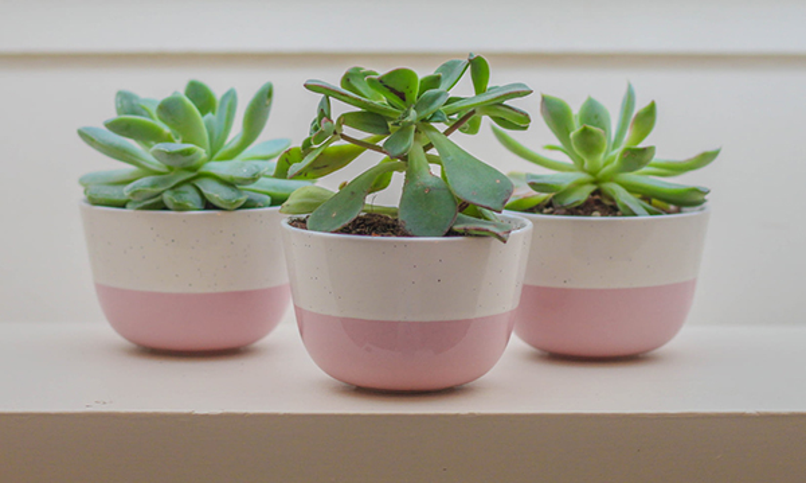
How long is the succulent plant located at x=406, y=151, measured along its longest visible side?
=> approx. 10.1 cm
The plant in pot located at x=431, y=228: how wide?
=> approx. 9.8 cm
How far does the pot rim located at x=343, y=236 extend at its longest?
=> approx. 10.4 cm
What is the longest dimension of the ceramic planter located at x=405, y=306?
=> approx. 8.9 cm
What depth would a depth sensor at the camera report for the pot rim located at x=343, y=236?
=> approx. 48.0 cm
